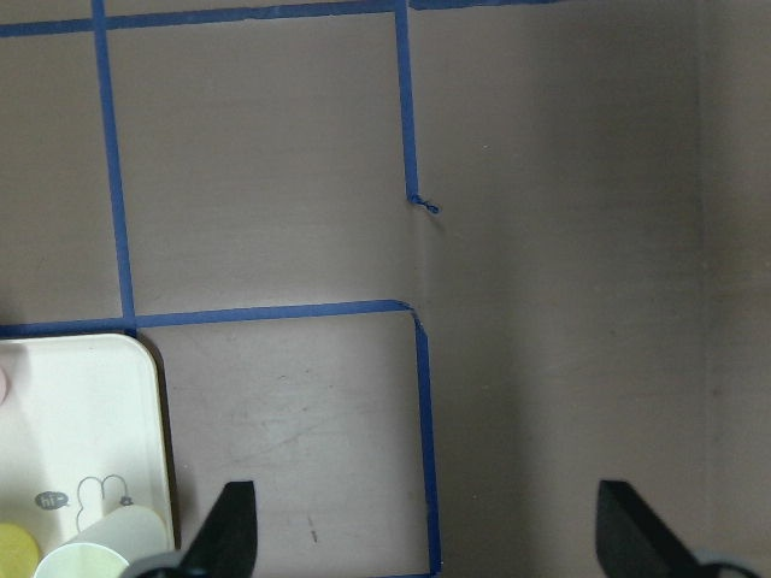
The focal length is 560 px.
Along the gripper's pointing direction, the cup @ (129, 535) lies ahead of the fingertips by 25 cm.
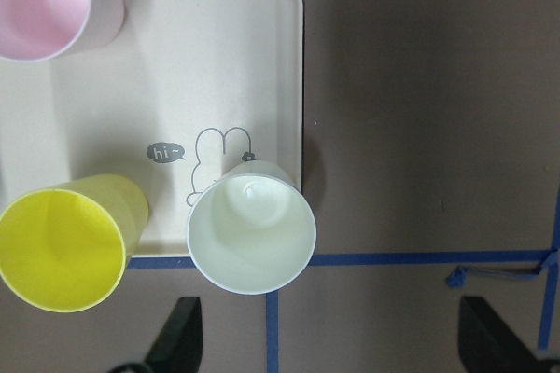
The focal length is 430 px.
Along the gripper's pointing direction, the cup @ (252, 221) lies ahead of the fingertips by 15 cm.
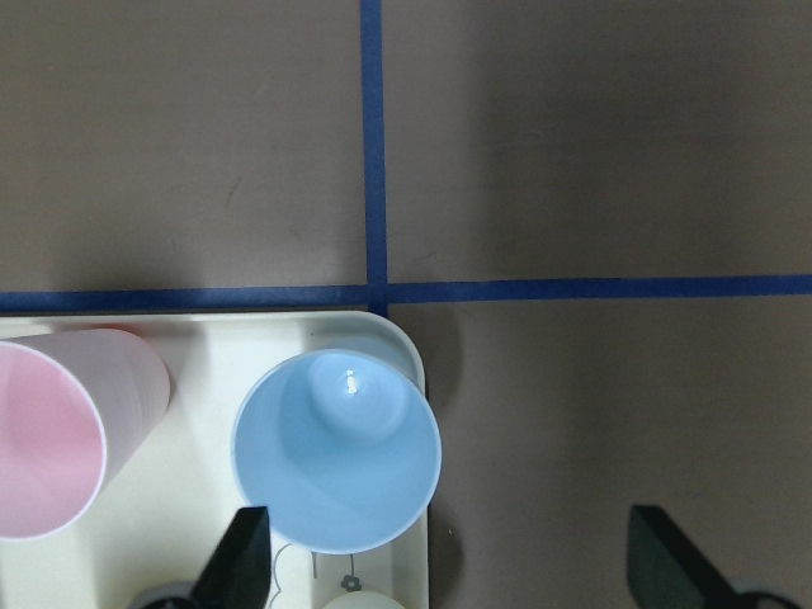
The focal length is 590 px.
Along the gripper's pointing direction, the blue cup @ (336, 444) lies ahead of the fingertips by 11 cm.
